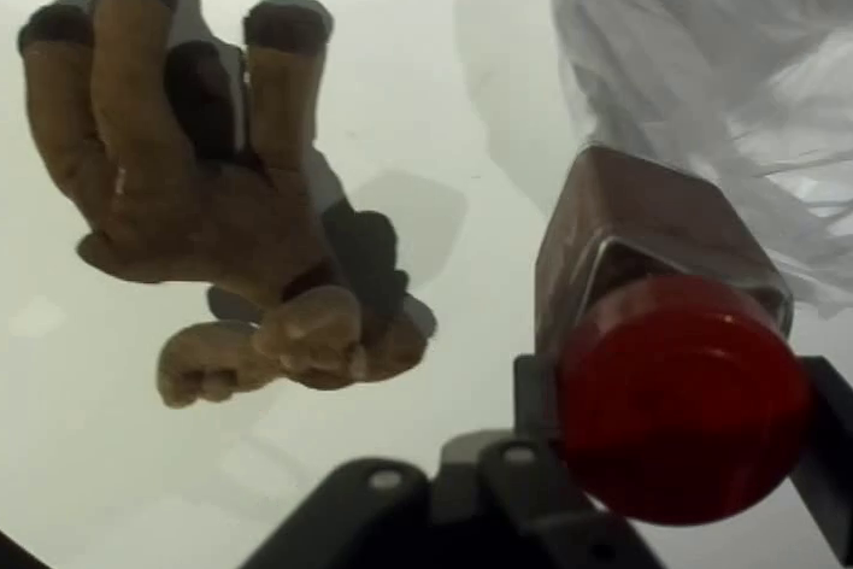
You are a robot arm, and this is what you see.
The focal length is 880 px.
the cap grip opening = 4.2 centimeters.
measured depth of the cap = 14.5 centimeters.
